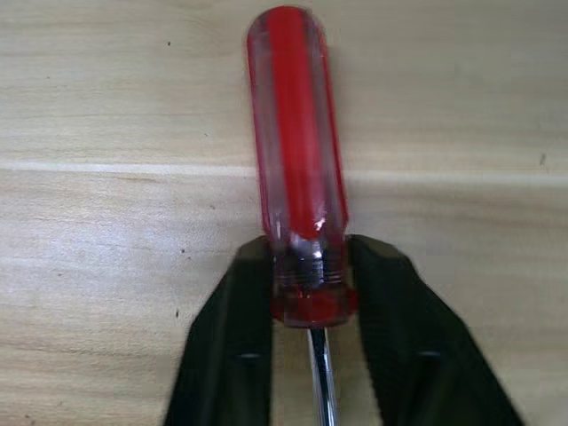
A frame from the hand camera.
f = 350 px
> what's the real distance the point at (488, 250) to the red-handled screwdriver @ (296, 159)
The distance is about 68 mm.
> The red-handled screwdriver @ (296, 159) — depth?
About 92 mm.
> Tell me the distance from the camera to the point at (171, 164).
Estimated at 114 mm.
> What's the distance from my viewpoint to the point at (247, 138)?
It's roughly 113 mm from the lens.
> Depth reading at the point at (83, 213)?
The point at (83, 213) sits about 112 mm away.
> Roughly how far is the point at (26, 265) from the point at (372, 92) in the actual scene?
That's roughly 124 mm.
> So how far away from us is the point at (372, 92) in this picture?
Approximately 115 mm.
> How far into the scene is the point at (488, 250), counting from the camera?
108 mm or so.
